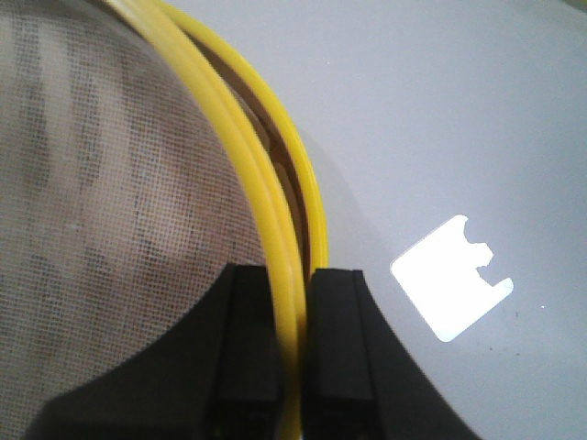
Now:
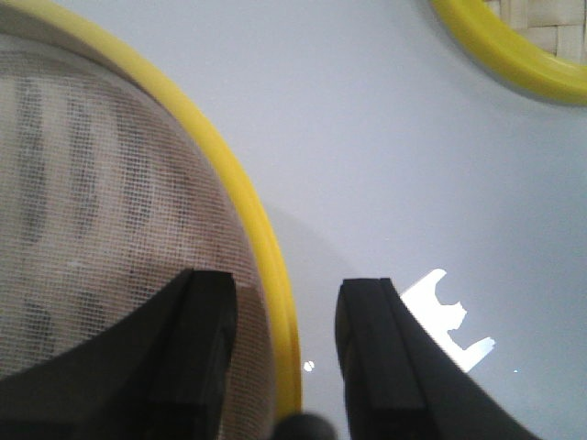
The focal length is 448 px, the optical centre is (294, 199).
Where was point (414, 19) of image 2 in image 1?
out of view
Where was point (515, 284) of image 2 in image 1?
[545, 224]
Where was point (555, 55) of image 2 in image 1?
out of view
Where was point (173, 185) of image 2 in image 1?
moved
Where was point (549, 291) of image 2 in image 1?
[580, 231]
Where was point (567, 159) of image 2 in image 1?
out of view
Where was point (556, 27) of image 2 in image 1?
out of view
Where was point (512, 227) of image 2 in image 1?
[545, 167]
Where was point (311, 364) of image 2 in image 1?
hidden
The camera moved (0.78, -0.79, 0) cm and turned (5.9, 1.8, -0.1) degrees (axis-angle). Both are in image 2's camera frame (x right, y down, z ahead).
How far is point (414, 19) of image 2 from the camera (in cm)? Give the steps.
Same point in image 1: out of view, so can't triangulate
Depth ≈ 27.7 cm
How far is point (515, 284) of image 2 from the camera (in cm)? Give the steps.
Same point in image 1: (545, 224)
Lens distortion: small
Without the rotation = (545, 224) rotated by (-5.9, -1.8, 0.1) degrees = (529, 270)
Disparity in x = 529 − 515 = 14 px
Pixels from centre = 529 − 294 = 235 px
Depth = (focal length × move right − pixels from centre × move ahead) ÷ disparity = (448 × 0.78 − 235 × 0) ÷ 14 = (349.44 − 0) ÷ 14 = 349.44 ÷ 14 = 25.0 cm
